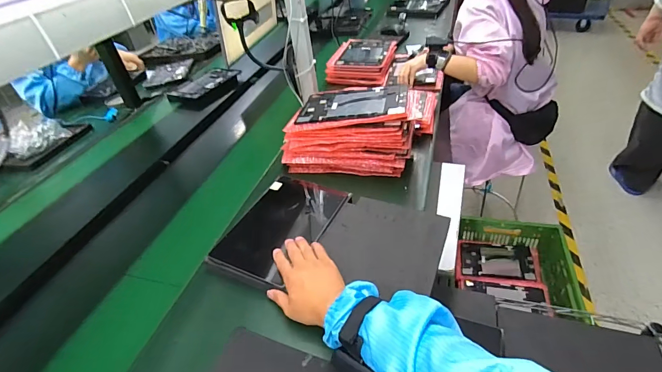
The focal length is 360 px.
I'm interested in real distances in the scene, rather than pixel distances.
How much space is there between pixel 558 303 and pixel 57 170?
1.604 m

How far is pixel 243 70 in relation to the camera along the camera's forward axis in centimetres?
138.8

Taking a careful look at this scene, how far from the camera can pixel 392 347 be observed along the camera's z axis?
392 millimetres

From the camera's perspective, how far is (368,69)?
1.173 metres

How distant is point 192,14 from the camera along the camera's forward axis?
1847 millimetres

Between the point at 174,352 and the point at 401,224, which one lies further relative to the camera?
the point at 401,224

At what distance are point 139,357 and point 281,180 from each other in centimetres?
41.4

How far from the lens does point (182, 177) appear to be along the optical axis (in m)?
1.074

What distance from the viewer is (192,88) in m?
1.294

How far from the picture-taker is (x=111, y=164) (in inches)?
44.26

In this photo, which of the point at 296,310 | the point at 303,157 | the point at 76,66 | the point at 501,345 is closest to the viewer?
the point at 296,310

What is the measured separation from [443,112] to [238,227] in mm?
973

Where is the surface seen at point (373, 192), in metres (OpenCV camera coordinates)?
(0.096, 0.014, 0.803)

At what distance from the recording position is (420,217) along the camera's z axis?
682 mm

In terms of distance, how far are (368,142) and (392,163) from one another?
7.2 centimetres

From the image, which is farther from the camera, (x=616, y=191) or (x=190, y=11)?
(x=190, y=11)

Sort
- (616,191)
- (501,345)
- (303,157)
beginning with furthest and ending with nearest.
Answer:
(616,191)
(303,157)
(501,345)

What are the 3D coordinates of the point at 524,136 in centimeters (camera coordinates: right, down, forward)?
(68.0, -17.4, 125.9)

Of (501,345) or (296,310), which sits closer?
(296,310)

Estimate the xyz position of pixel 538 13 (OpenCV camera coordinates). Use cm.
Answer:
(65.6, -54.3, 112.9)

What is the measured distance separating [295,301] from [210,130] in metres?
0.795

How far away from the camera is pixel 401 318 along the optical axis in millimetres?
408

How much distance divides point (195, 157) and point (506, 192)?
4.208 feet
